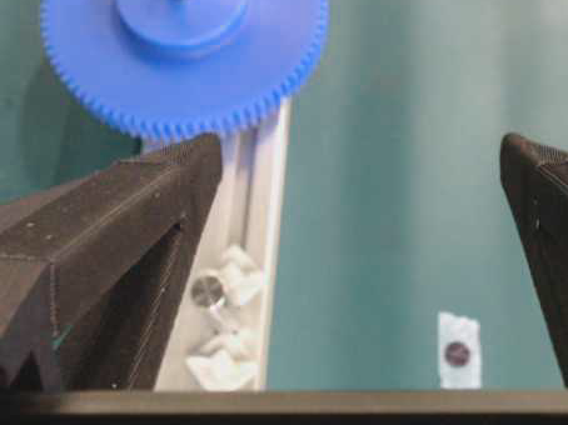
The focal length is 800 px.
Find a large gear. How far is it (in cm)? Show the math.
Location: (168, 68)
Opposite edges: (41, 16), (327, 16)
Size in the image = 327 - 41 = 286 px
Real size: about 11.9 cm
Distance from the camera = focal length * real size / size in the image = 800 * 11.9 / 286 = 33.3 cm
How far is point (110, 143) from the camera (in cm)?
37.1
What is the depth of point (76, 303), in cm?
10.1
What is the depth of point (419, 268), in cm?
35.0
